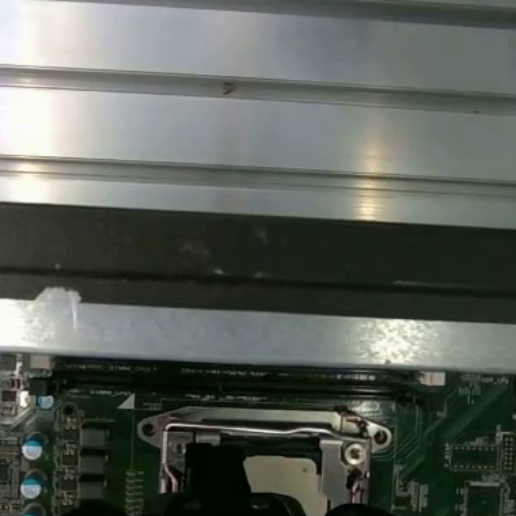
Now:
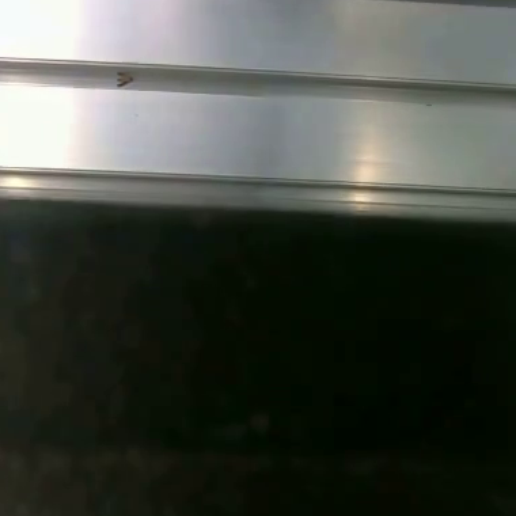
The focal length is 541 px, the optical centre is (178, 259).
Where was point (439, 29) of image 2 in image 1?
[488, 50]
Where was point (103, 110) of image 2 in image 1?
[212, 115]
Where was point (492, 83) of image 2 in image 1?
out of view
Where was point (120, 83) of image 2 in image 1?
[225, 91]
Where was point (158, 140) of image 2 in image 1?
[256, 140]
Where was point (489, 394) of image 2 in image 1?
out of view
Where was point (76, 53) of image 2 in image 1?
[191, 67]
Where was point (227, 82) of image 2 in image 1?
[313, 92]
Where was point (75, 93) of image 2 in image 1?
[189, 100]
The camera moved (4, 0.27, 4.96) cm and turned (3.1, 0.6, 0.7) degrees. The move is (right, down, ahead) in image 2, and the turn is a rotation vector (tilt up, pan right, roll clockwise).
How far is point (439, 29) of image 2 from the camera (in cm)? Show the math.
Same point in image 1: (488, 50)
Lens distortion: small
Without the rotation = (488, 50) rotated by (-3.1, -0.6, -0.7) degrees = (472, 80)
Parallax in y = 80 − 29 = 51 px
Pixels from centre = 80 − 259 = -179 px
Depth = (focal length × move down − pixels from centre × move ahead) / parallax = (541 × 0.27 − (-179) × 4.96) / 51 = (146.07 − (-887.84)) / 51 = 1033.91 / 51 = 20.3 cm
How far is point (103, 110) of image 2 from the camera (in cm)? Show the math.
Same point in image 1: (212, 115)
Lens distortion: small
Without the rotation = (212, 115) rotated by (-3.1, -0.6, -0.7) degrees = (204, 146)
Parallax in x = 204 − 103 = 101 px
Pixels from centre = 204 − 178 = 26 px
Depth = (focal length × move right − pixels from centre × move ahead) / parallax = (541 × 4 − 26 × 4.96) / 101 = (2164 − 128.96) / 101 = 2035.04 / 101 = 20.1 cm
